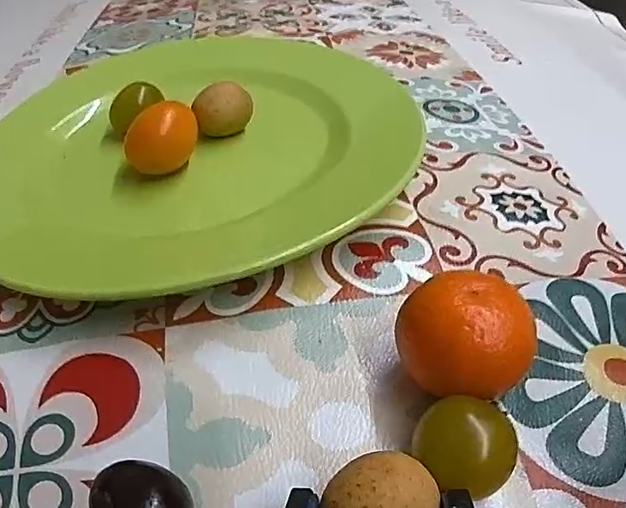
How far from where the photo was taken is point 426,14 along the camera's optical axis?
443mm

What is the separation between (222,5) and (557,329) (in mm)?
414

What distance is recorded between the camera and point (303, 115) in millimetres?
263

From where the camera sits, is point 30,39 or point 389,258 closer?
point 389,258

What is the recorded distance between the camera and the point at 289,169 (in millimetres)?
226

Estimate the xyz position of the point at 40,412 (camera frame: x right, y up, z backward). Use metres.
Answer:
(-0.087, -0.045, -0.145)

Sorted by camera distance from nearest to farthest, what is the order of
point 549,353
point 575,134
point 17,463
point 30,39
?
point 17,463, point 549,353, point 575,134, point 30,39

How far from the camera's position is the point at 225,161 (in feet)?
0.763

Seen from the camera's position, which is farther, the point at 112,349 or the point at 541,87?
the point at 541,87

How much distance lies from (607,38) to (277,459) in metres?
0.565

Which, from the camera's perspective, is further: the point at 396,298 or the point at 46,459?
the point at 396,298

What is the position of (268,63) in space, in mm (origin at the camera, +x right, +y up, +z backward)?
(-28, 112, -293)

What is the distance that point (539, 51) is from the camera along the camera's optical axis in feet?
1.304

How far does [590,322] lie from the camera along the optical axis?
17.4 centimetres

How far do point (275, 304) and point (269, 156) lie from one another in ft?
0.275

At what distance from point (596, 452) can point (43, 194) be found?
0.240m

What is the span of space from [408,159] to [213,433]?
12.8cm

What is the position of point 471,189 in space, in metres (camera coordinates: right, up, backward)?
(0.070, 0.031, -0.231)

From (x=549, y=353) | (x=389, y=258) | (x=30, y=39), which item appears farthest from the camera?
(x=30, y=39)

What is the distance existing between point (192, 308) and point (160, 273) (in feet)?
0.069

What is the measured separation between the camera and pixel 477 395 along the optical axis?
0.425ft

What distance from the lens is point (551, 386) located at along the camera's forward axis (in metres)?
0.153

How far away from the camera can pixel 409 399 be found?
0.150m
